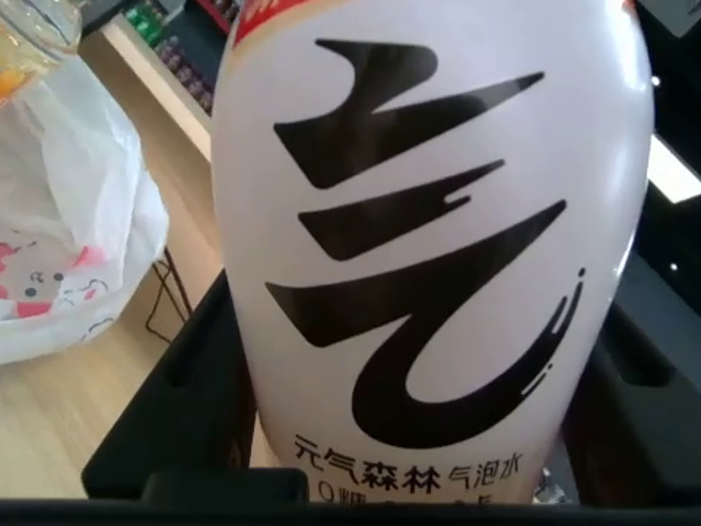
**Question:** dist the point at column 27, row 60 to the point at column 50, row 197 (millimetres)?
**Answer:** 136mm

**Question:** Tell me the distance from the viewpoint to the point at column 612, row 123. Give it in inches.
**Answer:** 2.4in

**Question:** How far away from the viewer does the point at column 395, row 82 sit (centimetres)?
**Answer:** 5.7cm

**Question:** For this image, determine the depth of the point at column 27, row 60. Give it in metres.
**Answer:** 0.295m

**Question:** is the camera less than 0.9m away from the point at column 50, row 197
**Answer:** yes

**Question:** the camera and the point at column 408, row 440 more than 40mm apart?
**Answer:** yes

